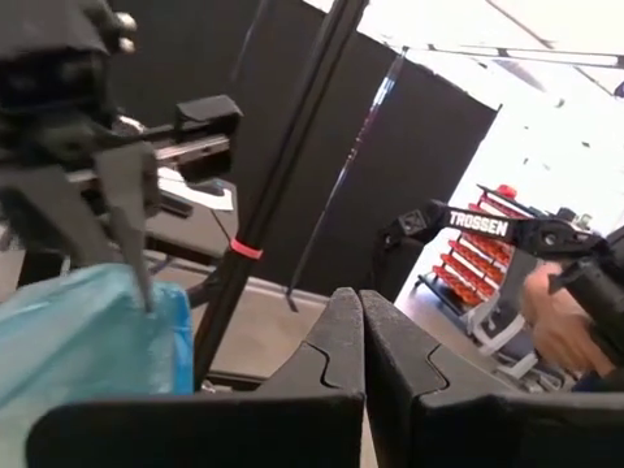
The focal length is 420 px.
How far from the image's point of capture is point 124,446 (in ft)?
0.118

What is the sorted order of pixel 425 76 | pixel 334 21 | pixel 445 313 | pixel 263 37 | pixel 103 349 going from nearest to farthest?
pixel 103 349 → pixel 334 21 → pixel 263 37 → pixel 425 76 → pixel 445 313

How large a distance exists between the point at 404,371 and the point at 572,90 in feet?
15.246

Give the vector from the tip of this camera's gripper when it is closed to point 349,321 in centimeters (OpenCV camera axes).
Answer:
(-0.6, -0.3, -2.5)

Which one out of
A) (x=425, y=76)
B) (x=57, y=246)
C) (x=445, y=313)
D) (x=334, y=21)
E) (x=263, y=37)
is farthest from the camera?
(x=445, y=313)

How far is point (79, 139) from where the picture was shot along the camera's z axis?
0.683ft

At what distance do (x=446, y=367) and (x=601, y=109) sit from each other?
15.851ft

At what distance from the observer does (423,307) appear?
389.6 cm

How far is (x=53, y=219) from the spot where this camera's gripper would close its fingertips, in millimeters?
149

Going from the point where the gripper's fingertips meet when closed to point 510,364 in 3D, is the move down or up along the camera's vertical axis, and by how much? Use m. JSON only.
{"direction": "down", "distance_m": 0.718}

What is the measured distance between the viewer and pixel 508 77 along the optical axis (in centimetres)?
369.2

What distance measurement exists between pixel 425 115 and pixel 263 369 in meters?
1.923

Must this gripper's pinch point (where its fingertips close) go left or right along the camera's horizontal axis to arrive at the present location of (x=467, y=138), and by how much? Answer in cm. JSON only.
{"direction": "right", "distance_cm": 109.6}

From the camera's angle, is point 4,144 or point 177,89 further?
point 177,89

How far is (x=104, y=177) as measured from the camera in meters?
0.201

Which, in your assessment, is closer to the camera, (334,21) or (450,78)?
(334,21)

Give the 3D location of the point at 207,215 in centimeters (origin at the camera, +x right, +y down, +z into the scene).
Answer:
(-28.1, -5.1, 114.5)

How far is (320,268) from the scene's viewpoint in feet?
10.269

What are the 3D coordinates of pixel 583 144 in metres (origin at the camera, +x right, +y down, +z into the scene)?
(2.652, -0.871, 4.023)

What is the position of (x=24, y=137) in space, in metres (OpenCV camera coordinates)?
(-0.134, -0.045, 0.198)

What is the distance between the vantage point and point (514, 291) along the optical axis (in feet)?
7.961

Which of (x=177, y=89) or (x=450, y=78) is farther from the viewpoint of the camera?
(x=450, y=78)

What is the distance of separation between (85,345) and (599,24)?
14.178ft

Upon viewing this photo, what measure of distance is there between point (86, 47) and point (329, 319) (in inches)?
6.82

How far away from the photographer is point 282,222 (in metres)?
2.828

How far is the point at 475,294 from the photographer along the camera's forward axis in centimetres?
361.9

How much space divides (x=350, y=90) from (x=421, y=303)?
87.67 inches
